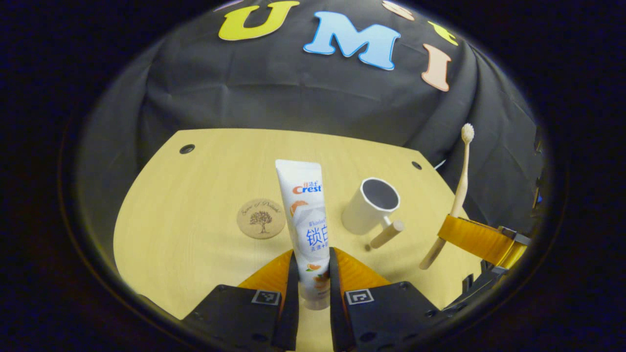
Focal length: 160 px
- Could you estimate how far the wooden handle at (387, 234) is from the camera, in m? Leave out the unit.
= 0.211
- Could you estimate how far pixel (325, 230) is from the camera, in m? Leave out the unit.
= 0.112
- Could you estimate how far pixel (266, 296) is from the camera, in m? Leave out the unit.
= 0.061
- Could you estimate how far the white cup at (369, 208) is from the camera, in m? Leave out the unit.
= 0.226
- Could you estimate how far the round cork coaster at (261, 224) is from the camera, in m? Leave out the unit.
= 0.279
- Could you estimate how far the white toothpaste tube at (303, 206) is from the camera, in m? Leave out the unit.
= 0.104
